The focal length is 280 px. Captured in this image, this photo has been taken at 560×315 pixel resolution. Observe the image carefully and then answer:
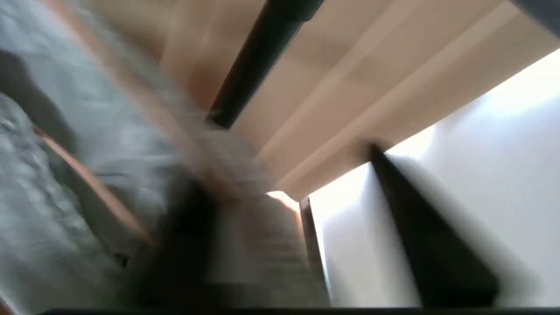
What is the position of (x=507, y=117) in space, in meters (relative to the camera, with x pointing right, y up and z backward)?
(0.573, 0.099, -0.686)

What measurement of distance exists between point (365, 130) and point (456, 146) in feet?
0.84

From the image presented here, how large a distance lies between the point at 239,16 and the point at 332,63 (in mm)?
257

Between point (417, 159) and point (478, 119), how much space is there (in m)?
0.20

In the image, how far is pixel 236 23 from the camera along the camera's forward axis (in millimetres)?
476

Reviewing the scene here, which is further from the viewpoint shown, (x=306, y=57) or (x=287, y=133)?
(x=287, y=133)

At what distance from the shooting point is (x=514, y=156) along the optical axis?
66.6cm

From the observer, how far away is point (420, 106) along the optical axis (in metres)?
0.79

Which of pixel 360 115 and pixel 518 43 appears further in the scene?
pixel 360 115

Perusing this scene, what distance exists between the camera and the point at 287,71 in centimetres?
64.4

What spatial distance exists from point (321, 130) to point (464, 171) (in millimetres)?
410

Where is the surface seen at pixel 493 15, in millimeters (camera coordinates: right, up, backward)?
(432, 284, -552)

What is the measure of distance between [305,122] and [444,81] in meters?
0.38

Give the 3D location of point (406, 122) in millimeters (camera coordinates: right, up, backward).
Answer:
(396, 106, -857)

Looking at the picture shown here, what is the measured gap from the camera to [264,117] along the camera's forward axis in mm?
802

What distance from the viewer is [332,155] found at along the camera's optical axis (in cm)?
103.1

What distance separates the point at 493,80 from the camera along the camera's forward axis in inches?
27.30

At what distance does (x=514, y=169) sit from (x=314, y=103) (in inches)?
20.08

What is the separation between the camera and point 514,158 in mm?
665

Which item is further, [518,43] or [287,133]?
[287,133]

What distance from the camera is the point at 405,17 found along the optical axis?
545 millimetres
